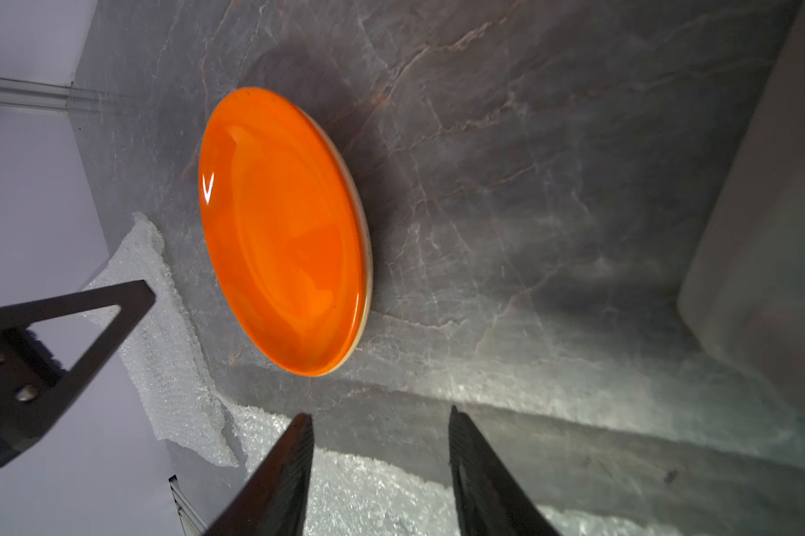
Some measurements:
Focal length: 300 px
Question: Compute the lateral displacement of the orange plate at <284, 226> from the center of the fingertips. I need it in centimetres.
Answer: Around 5.4 cm to the left.

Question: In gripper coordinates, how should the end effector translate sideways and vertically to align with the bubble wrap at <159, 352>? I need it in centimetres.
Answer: Shift 30.3 cm to the left and 20.3 cm down.

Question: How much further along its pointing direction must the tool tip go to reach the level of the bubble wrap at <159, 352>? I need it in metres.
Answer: Looks like 0.258 m.

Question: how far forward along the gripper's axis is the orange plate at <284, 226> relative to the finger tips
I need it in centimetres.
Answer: 10.3 cm more.

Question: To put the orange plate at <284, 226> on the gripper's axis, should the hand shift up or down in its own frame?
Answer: Move the gripper up.

